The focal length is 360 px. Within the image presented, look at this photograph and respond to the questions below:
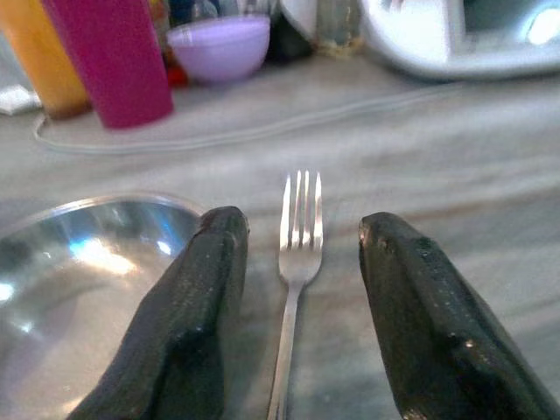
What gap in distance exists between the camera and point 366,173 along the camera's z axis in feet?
0.795

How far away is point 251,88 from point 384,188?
0.274 meters

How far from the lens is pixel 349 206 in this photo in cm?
21.3

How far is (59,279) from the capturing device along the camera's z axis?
0.588 ft

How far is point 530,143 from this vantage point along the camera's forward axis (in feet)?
0.819

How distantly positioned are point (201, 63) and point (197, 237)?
1.337 ft

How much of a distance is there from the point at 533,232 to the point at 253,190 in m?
0.161

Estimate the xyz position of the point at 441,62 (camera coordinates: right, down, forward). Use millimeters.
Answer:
(157, -137, 342)

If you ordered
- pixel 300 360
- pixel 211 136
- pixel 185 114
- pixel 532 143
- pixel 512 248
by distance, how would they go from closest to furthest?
pixel 300 360, pixel 512 248, pixel 532 143, pixel 211 136, pixel 185 114

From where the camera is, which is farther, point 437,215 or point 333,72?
point 333,72

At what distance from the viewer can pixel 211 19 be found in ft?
1.714

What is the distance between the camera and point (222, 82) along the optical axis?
18.22 inches

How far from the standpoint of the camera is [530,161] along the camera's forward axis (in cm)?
23.1

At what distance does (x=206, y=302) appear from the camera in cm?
6.1

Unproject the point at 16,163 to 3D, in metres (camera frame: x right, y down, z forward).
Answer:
(-0.254, -0.040, 0.342)

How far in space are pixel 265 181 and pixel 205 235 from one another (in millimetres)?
171

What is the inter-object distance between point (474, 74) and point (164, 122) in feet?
1.046

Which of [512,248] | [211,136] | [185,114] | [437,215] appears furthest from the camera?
[185,114]

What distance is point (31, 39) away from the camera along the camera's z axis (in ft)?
1.264

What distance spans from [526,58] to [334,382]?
356mm

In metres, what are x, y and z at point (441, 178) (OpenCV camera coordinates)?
(0.104, -0.016, 0.227)

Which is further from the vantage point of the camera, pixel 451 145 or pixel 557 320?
pixel 451 145

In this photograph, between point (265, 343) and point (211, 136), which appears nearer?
point (265, 343)
